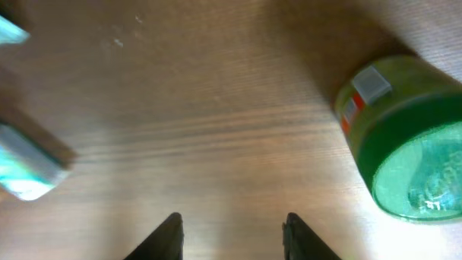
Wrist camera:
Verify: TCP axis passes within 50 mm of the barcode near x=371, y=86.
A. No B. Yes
A.
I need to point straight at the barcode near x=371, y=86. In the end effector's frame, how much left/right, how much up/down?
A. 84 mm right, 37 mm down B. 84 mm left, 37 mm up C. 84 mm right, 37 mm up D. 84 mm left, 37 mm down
C.
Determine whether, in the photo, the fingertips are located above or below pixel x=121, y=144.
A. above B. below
B.
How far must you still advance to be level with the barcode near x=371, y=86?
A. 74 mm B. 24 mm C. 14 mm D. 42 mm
A.
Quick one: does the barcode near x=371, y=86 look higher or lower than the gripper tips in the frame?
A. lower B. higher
B.
